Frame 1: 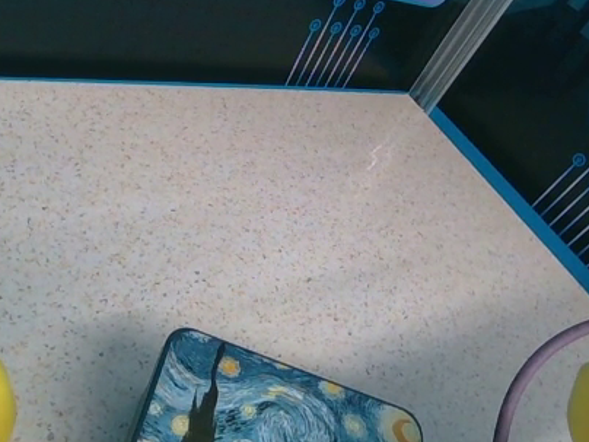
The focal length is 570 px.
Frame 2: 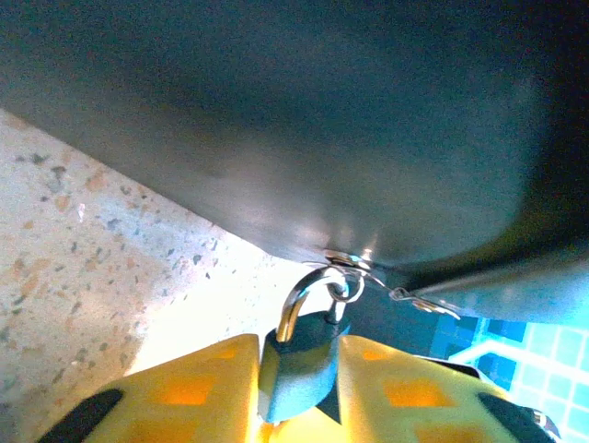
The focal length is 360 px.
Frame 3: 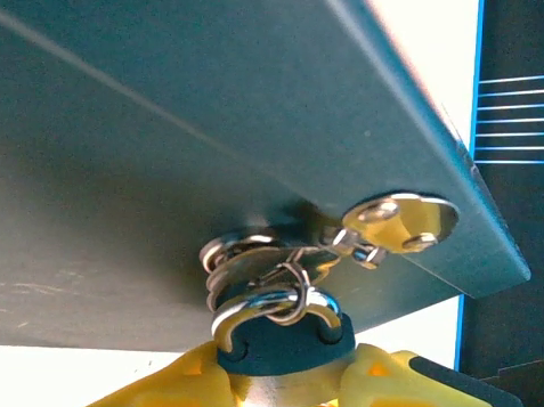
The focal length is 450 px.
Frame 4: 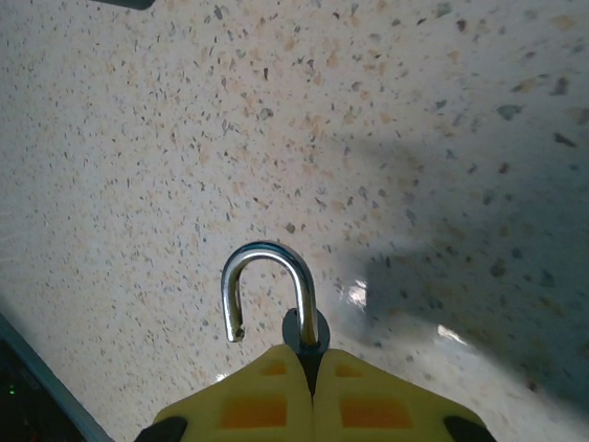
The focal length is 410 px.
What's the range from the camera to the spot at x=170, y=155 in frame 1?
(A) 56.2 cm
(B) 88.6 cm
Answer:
A
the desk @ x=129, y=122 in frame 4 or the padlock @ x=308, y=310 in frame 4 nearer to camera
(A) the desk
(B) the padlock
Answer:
B
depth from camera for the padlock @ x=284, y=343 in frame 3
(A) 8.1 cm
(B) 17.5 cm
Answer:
A
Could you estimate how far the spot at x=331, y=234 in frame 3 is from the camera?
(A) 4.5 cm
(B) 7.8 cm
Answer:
B
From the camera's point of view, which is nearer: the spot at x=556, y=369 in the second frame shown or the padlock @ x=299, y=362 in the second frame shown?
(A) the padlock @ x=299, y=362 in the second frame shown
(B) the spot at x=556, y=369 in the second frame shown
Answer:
A
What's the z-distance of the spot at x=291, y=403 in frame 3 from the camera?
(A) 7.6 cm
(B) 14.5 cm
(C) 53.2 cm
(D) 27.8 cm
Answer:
A
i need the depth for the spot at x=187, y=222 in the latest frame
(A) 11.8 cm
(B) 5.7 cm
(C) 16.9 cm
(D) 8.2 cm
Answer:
C
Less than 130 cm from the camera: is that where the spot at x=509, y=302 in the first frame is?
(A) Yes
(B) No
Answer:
A
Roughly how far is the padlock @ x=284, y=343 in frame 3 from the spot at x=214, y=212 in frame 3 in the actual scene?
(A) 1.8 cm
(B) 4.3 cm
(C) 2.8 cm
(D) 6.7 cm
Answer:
C
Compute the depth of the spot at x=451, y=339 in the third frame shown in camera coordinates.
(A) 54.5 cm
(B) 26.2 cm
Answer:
A
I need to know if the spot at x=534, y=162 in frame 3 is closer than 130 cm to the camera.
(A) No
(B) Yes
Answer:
B
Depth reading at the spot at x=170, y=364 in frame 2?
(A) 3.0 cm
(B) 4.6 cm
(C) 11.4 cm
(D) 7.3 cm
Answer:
D
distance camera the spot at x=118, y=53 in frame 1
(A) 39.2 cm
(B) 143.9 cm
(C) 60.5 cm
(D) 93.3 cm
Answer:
C
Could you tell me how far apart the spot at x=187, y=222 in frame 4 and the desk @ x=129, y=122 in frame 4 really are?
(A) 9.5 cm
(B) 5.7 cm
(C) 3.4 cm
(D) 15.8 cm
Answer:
B
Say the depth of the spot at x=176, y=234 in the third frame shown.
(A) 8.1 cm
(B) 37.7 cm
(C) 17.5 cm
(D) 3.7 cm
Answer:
A
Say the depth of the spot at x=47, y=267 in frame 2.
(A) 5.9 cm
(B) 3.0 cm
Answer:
A
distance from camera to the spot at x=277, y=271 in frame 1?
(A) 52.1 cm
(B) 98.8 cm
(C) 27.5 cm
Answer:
A
